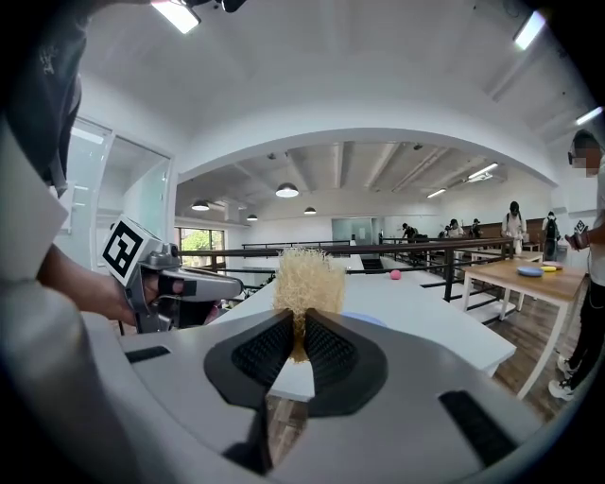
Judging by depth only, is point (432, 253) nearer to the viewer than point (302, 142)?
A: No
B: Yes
A
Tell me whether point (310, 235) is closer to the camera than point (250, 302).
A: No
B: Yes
A
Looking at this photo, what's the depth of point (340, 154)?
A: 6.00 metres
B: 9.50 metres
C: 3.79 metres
C
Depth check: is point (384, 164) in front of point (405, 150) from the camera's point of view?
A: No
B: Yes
A
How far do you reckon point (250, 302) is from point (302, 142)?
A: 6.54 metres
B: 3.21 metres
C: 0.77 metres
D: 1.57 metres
D
